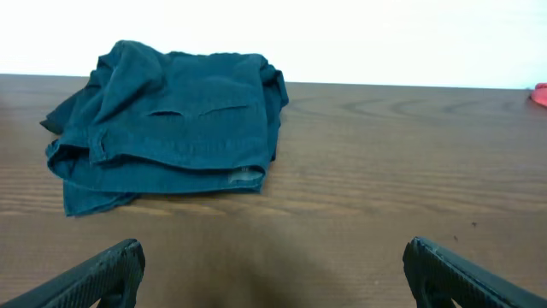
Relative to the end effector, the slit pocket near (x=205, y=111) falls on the left.
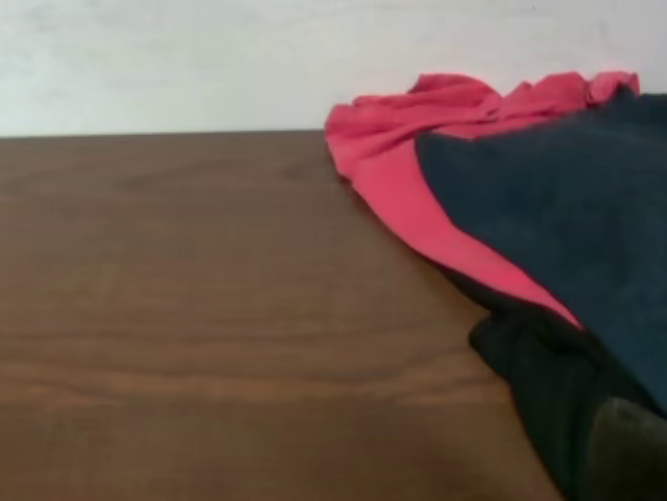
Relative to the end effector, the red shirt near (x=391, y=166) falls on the right.
